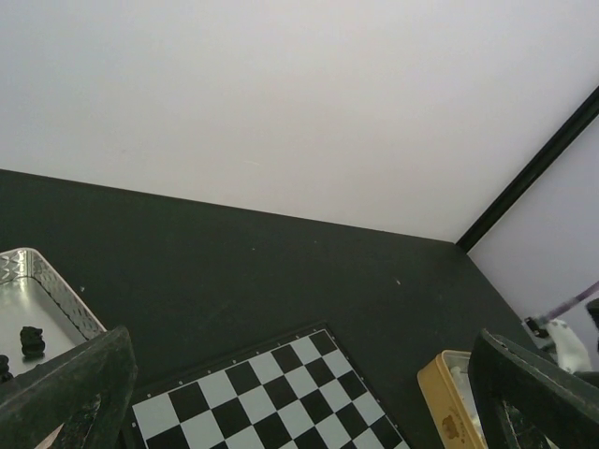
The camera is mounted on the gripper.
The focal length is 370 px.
So how far away from us is the silver tray seen at <51, 285> in this picture? [cm]
37.4 cm

Given pixel <384, 262> and pixel <100, 185>, return the one farther from the camera.
Pixel <384, 262>

Is the distance from the camera to pixel <315, 80> smaller than the distance from the camera to pixel <182, 282>?
No

